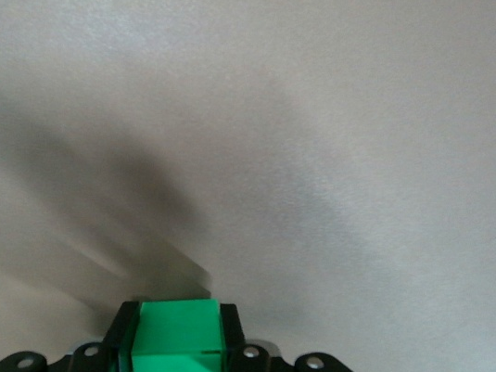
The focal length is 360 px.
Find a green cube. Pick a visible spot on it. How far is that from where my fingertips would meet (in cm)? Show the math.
Where the fingertips would meet: pixel (179, 338), depth ≈ 16.4 cm
Green cube: pixel (177, 353), depth ≈ 12.0 cm
Ahead = object depth − fingertip depth = 12.0 − 16.4 = -4.4 cm
Right of the fingertips ≈ 0.2 cm
Down from the fingertips ≈ -1.1 cm
Distance = √(ahead² + right² + down²) = √((-4.4)² + 0.2² + (-1.1)²) = 4.5 cm
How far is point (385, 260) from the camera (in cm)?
15.9
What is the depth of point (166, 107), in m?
0.124
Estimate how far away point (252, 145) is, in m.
0.132
